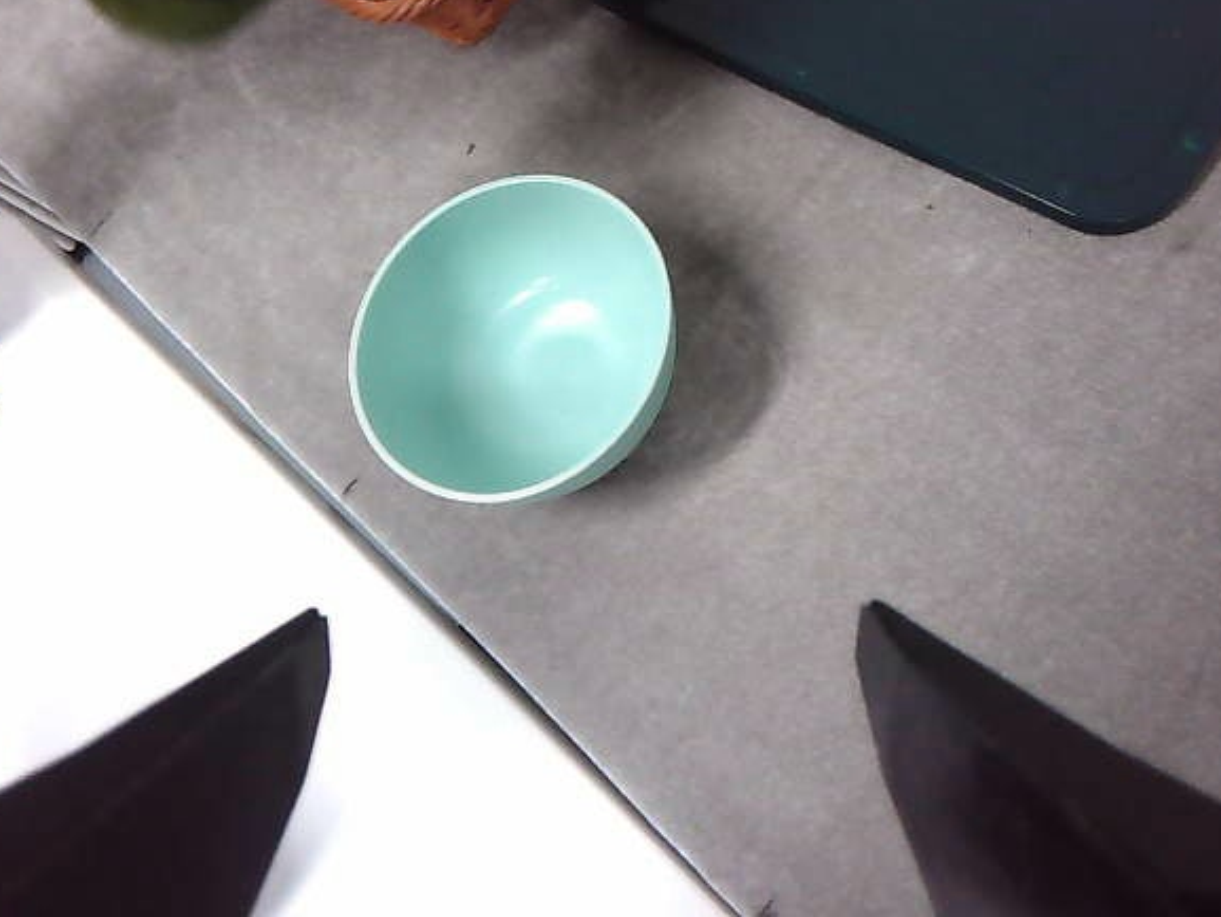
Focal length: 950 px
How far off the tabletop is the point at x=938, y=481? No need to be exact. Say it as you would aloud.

zero centimetres

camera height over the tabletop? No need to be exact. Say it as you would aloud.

thirty-three centimetres

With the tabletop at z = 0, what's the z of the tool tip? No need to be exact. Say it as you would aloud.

twenty-one centimetres

